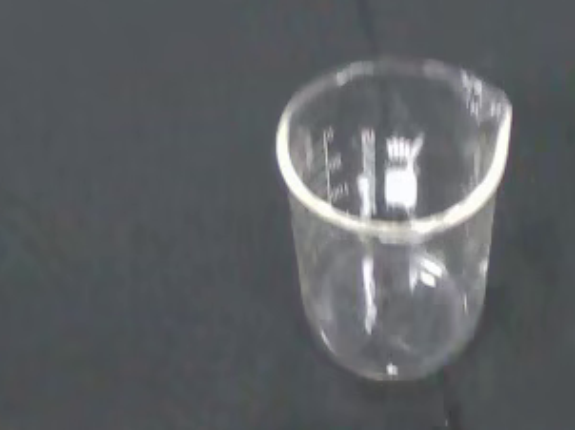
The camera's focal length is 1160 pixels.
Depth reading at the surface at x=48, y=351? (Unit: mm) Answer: 415 mm
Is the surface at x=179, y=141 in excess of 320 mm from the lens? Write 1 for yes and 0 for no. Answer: 1
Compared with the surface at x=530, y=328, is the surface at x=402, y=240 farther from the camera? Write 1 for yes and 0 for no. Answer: 0
